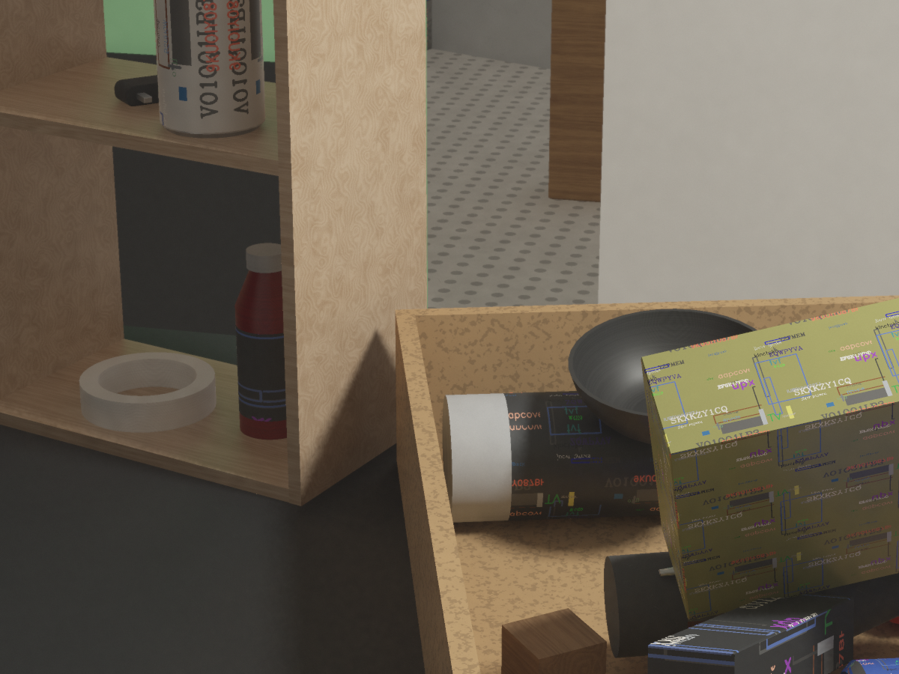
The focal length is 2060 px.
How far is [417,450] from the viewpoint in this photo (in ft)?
4.137

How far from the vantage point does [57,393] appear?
162.8 centimetres

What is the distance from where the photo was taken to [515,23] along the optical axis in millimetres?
5181

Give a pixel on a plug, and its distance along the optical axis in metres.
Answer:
(138, 90), 1.505 metres

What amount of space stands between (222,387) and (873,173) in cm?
113.6

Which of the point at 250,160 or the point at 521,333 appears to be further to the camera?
the point at 521,333

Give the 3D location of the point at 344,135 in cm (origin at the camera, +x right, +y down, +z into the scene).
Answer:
(-7.2, -13.9, 142.1)

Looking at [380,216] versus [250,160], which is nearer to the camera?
[250,160]

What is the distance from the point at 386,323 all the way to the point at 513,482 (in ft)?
0.632

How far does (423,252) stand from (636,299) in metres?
1.119

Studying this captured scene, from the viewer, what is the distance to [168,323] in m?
2.776

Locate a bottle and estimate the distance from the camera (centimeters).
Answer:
(261, 345), 151.7 centimeters

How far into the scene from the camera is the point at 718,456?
1.055 m

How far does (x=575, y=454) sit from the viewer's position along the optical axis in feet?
4.550

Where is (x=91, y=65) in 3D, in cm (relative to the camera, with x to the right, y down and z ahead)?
(-28.2, -21.4, 162.5)

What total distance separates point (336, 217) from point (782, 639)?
0.506 metres

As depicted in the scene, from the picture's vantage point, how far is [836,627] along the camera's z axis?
3.759 ft

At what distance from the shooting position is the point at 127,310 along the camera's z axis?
2784mm

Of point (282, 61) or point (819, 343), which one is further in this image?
point (282, 61)
